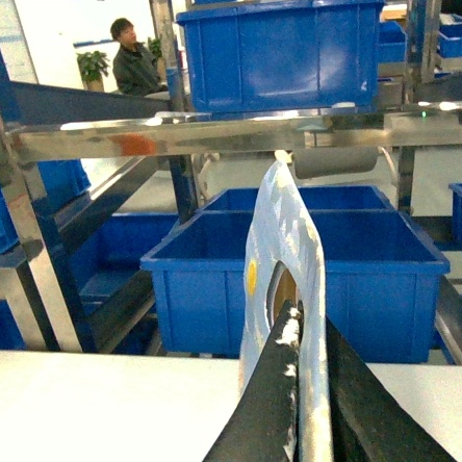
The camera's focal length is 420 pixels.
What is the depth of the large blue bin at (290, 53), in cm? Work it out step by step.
True span ≈ 32.8 cm
Endpoints: (189, 58), (376, 50)
Span in the image = sqrt((376 - 189)^2 + (58 - 50)^2) = 187 px
Distance = focal length * true span / span in the image = 420 * 32.8 / 187 = 73.7 cm
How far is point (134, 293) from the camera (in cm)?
96.8
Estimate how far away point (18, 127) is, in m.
0.54
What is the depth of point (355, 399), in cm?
6.7
